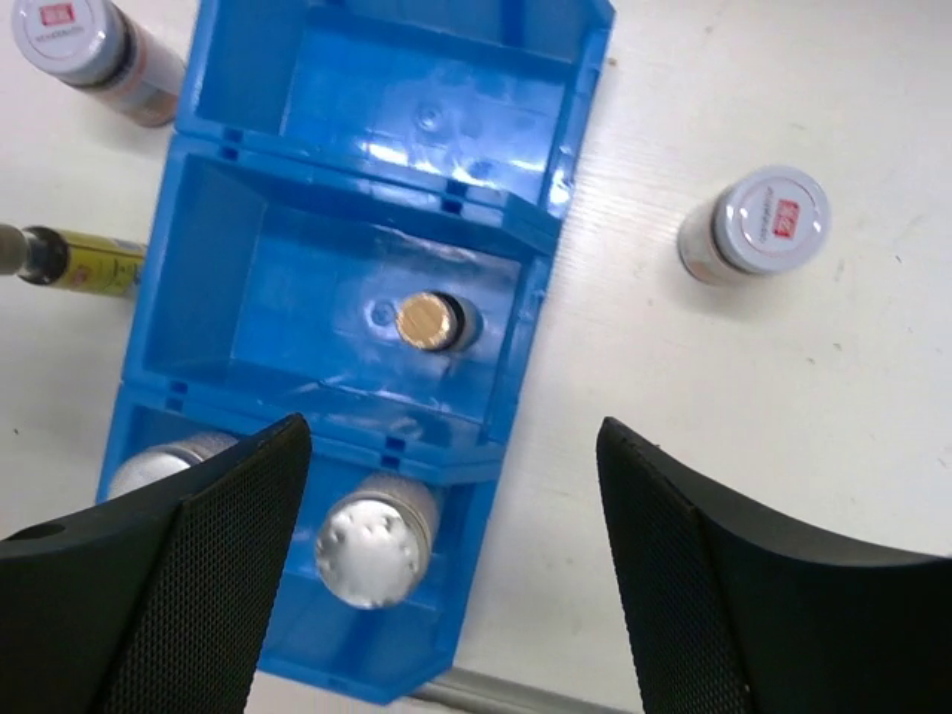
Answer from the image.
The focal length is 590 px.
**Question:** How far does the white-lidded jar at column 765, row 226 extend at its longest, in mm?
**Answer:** My estimate is 100 millimetres.

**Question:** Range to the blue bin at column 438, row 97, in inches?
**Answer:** I'd estimate 17.2 inches.

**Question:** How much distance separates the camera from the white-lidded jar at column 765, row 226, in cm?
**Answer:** The camera is 33.8 centimetres from the white-lidded jar at column 765, row 226.

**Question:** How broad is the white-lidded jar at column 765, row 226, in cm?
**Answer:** I'd put it at 5.9 centimetres.

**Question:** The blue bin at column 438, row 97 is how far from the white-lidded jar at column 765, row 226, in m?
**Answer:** About 0.252 metres, straight-line.

